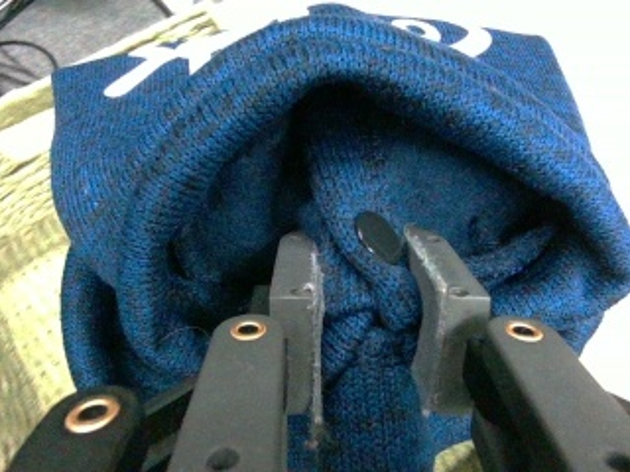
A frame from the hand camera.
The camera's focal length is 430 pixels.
How far is the blue knit hat at column 339, row 160 from where the picture was taken? -> 99 mm
camera to the surface at column 554, row 162 distance pls -> 85 mm
Would the surface at column 38, row 174 be farther from the viewpoint than the surface at column 447, row 164? True or false? -> True
If you measured from the camera, would the surface at column 195, row 301 or the surface at column 449, row 323 be closer? -> The surface at column 449, row 323
Can you tell how far the surface at column 302, row 124 is from the camera? -> 98 mm
Where along the depth axis is the surface at column 424, row 256, counting from the camera? -> 91 mm
